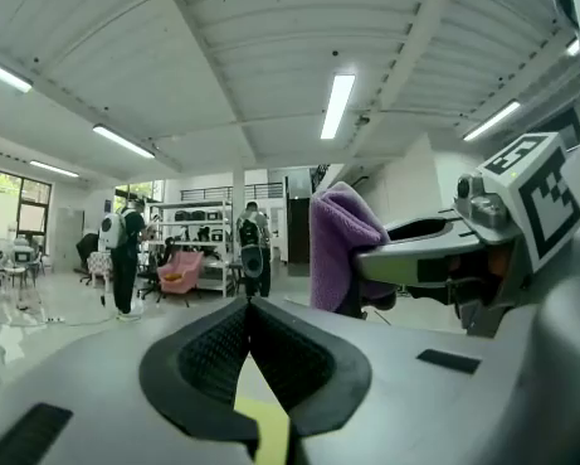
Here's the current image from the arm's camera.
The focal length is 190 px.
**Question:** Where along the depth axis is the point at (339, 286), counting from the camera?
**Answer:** 0.5 ft

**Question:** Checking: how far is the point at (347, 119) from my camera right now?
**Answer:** 9.7 ft

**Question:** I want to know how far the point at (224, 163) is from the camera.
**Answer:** 13.5 ft

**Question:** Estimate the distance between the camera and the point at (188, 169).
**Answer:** 13.3 ft

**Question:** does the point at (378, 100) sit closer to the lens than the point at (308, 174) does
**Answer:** yes

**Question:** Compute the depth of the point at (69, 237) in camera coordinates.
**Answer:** 9.9 ft

